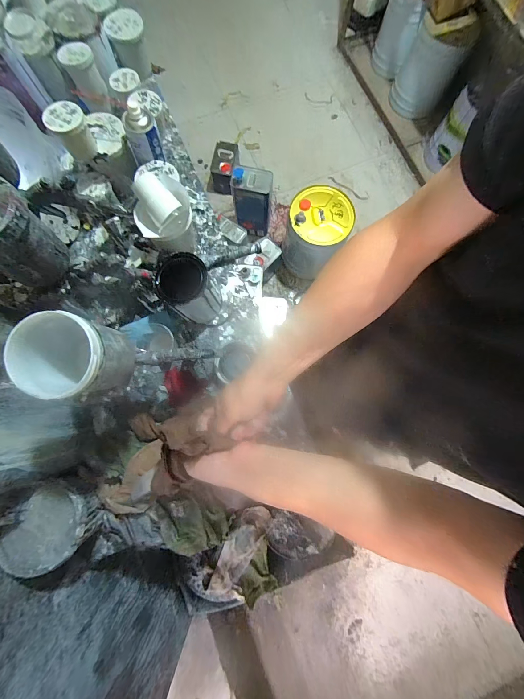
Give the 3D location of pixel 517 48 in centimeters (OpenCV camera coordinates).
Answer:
(96.4, -113.4, 109.3)

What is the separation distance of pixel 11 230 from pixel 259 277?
2.755 feet

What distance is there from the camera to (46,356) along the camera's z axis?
347 millimetres

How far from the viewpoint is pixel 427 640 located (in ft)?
3.956

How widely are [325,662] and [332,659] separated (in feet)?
0.103

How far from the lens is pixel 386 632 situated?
121.2 cm

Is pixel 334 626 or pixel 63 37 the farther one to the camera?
pixel 334 626

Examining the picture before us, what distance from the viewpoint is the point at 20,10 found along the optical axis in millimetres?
702

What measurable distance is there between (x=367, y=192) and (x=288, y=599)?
77.54 inches

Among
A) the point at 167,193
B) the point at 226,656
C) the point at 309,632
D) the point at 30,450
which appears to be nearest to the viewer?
the point at 30,450

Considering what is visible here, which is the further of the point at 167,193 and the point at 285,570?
the point at 285,570

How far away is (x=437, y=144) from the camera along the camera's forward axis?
1432 millimetres

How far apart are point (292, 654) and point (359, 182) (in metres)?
2.180

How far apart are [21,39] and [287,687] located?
2255mm

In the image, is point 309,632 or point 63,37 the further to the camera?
point 309,632

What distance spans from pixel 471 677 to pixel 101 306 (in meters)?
1.956

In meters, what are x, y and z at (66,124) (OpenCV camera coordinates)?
(-0.370, -0.425, 0.547)

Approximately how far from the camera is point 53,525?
18.67 inches

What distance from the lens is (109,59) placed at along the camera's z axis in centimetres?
74.1

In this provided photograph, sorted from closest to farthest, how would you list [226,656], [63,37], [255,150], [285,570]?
1. [63,37]
2. [285,570]
3. [226,656]
4. [255,150]

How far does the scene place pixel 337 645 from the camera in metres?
1.216

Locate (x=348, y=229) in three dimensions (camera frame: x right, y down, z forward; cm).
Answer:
(35.1, -48.6, 117.3)

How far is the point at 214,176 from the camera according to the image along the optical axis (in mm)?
1476
